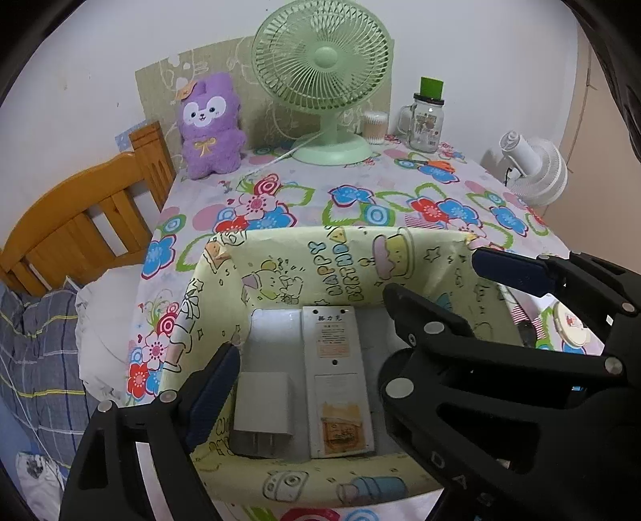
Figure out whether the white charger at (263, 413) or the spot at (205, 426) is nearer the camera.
The spot at (205, 426).
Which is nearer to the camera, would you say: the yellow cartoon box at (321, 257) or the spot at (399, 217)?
The yellow cartoon box at (321, 257).
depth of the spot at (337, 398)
0.16 metres.
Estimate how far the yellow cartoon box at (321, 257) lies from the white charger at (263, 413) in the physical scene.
0.12 metres.
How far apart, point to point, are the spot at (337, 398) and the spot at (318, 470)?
0.07 metres.
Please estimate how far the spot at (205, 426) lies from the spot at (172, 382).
0.05 metres.
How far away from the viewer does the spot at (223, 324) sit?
0.16 metres.
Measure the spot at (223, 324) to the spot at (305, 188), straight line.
0.28 metres.
